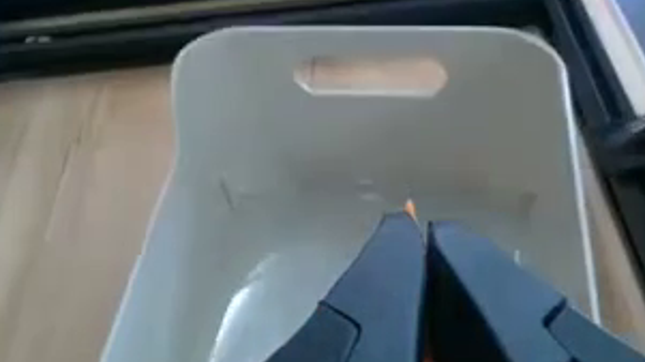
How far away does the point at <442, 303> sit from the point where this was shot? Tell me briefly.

It's roughly 87 millimetres from the lens.

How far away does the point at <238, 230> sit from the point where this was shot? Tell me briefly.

It's roughly 299 millimetres from the lens.

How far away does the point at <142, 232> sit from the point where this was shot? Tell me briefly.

It's roughly 309 millimetres from the lens.

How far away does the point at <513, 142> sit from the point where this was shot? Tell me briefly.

It's roughly 266 millimetres from the lens.

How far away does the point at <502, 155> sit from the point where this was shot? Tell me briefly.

It's roughly 274 millimetres from the lens.

